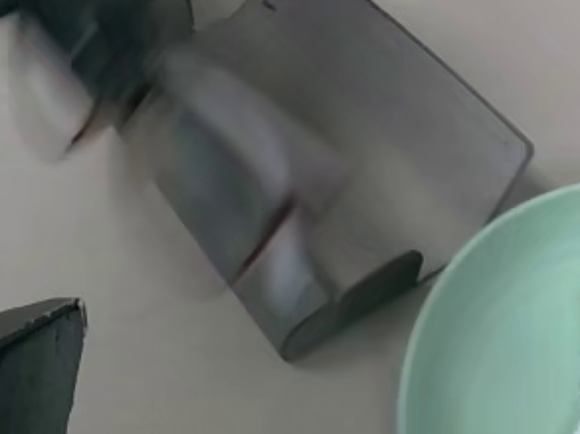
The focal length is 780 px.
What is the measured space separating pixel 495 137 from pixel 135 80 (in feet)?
0.429

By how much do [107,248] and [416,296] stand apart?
10.4 cm

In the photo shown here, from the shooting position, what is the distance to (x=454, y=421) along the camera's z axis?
0.771ft

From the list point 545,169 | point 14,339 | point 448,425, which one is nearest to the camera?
point 14,339

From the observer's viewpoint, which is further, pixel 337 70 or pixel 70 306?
pixel 337 70

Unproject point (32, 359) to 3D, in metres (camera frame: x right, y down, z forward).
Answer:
(-0.028, 0.015, 0.083)

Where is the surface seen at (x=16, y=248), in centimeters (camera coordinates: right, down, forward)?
(-9.3, 1.1, 26.0)

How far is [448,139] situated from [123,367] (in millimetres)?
135

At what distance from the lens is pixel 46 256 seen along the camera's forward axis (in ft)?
0.847

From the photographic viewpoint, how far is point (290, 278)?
24.2 cm

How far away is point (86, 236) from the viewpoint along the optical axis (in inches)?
10.32

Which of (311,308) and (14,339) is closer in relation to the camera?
(14,339)

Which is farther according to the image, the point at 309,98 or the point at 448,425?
the point at 309,98

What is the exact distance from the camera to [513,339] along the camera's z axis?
24.8 cm

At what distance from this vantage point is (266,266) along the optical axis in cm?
24.5

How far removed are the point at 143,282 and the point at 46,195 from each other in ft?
0.166

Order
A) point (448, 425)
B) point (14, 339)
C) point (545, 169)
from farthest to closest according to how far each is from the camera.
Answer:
1. point (545, 169)
2. point (448, 425)
3. point (14, 339)

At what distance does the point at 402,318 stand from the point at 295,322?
0.038m

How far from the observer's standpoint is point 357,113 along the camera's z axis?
11.51 inches

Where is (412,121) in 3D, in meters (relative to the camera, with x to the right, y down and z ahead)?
(0.043, -0.034, 0.283)

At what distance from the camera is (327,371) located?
243mm

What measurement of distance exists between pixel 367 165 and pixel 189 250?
71 mm

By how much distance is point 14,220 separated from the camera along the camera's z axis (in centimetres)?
26.6
